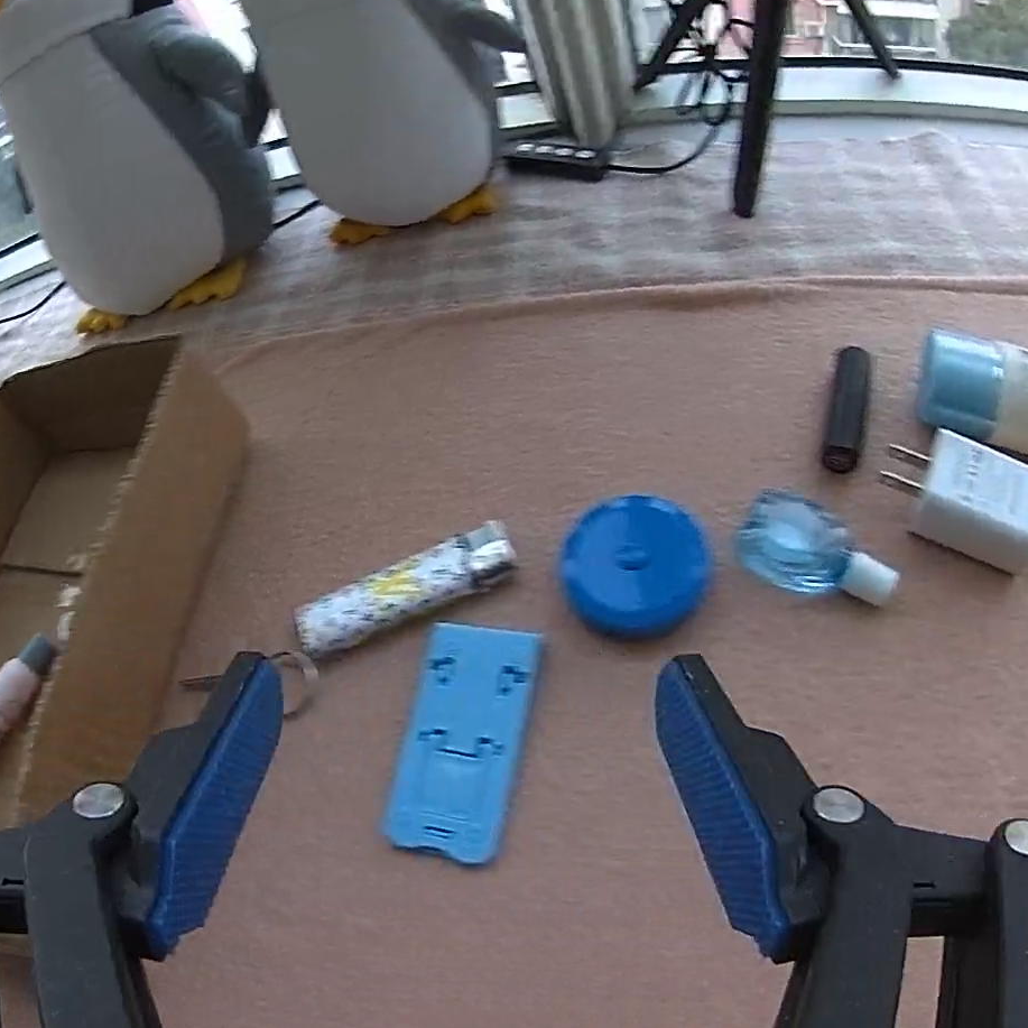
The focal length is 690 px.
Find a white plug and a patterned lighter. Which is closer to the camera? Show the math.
White plug: pixel (982, 501), depth ≈ 18.2 cm
Patterned lighter: pixel (472, 563), depth ≈ 24.2 cm
Comparison: 18.2 < 24.2
Closer: white plug
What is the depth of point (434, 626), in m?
0.23
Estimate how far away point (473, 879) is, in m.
0.19
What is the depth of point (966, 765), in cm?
15.9
